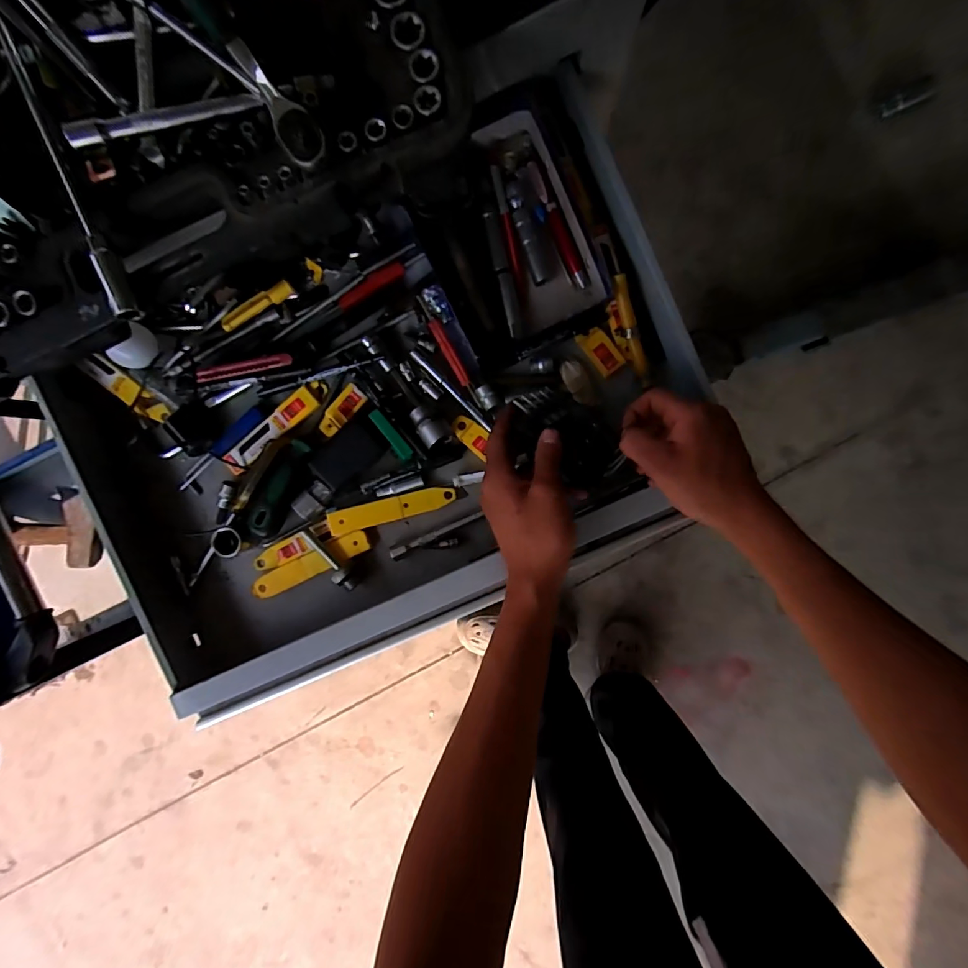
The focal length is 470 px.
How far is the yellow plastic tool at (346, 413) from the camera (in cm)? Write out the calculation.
Edges: (360, 389), (320, 431)
Physical size across the view ≈ 5.9 cm
Size in the image = √((360 - 320)² + (431 - 389)²) = 58 px
Depth = focal length · physical size / size in the image = 470 · 5.9 / 58 = 47.8 cm
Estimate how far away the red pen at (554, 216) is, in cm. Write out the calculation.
Edges: (531, 159), (584, 290)
Physical size across the view ≈ 13.6 cm
Size in the image = √((584 - 531)² + (290 - 159)²) = 141 px
Depth = focal length · physical size / size in the image = 470 · 13.6 / 141 = 45.3 cm
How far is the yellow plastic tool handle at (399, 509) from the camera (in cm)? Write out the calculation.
Edges: (327, 526), (456, 492)
Physical size across the view ≈ 13.6 cm
Size in the image = √((456 - 327)² + (526 - 492)²) = 133 px
Depth = focal length · physical size / size in the image = 470 · 13.6 / 133 = 48.1 cm
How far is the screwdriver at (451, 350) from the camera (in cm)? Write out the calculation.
Edges: (423, 288), (479, 400)
Physical size across the view ≈ 12.6 cm
Size in the image = √((479 - 423)² + (400 - 288)²) = 125 px
Depth = focal length · physical size / size in the image = 470 · 12.6 / 125 = 47.4 cm
